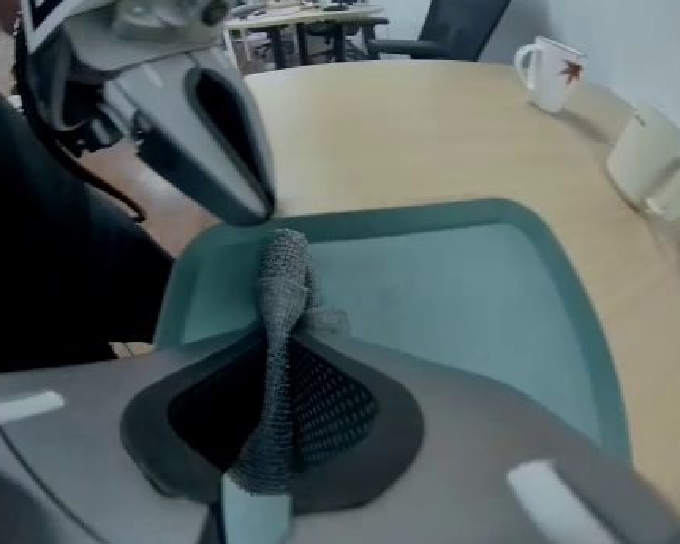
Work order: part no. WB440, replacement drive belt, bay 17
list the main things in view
Gripper, grey cloth, tray, table, mugs, office chair
Depth reading at the cloth at <283, 291>? A rough figure will do.
~11 centimetres
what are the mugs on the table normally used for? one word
Drinking
The point at <324, 182> and the point at <212, 212>: distance? A rough figure will do.
~9 centimetres
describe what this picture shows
A robot gripper holds a piece of grey knitted cloth over a green tray on a wooden table, with two mugs off to the right.
Does the point at <212, 212> lie farther from the camera than the point at <324, 182>? (yes/no)
No
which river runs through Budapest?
The Danube
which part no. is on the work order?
WB440
